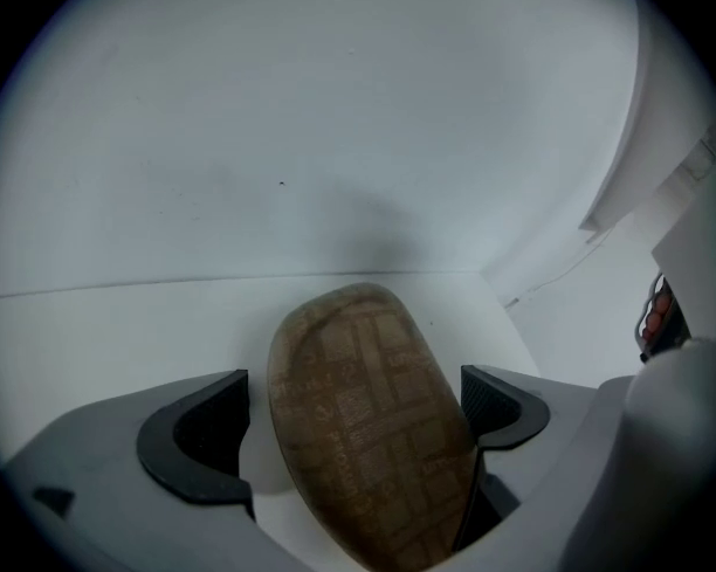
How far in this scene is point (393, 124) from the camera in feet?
0.328

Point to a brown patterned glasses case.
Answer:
(364, 445)

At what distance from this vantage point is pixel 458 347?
236 mm

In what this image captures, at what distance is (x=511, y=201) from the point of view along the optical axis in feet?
0.655

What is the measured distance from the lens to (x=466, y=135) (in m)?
0.113

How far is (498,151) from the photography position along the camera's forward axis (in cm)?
12.9
